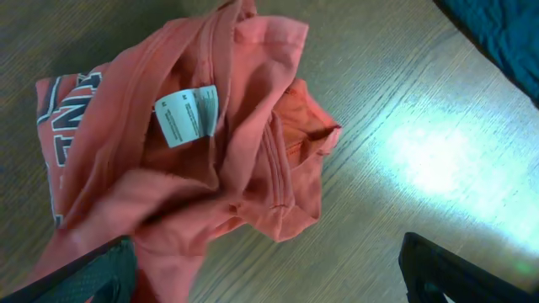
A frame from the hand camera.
The gripper tips — how far from the white size label?
Answer:
Around 105 mm, I'd say.
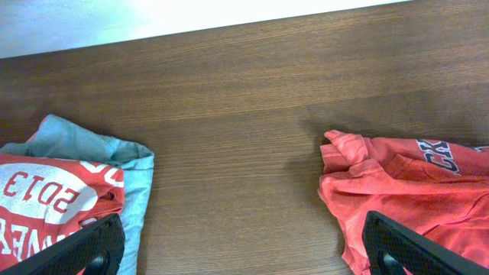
The gripper tips — how far from the blue cloth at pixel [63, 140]?
Answer:
Around 376 mm, I'd say.
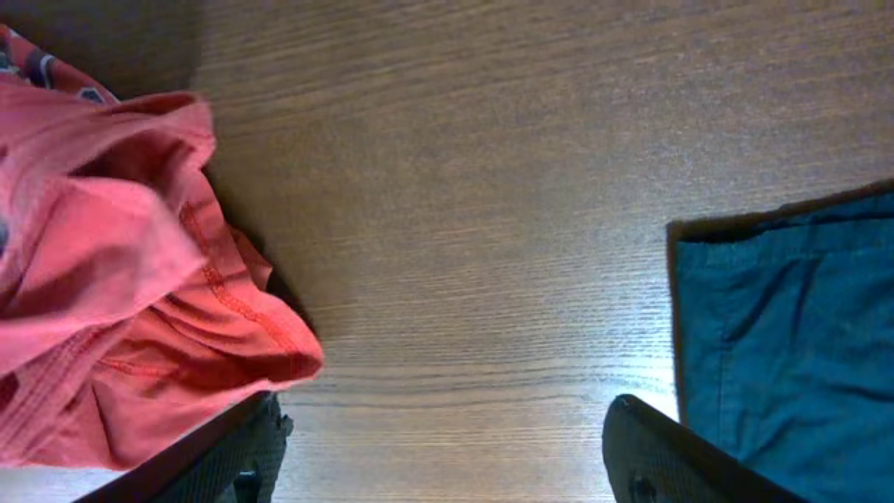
The gripper tips — how far from the dark navy garment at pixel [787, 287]?
Answer:
Around 196 mm, I'd say.
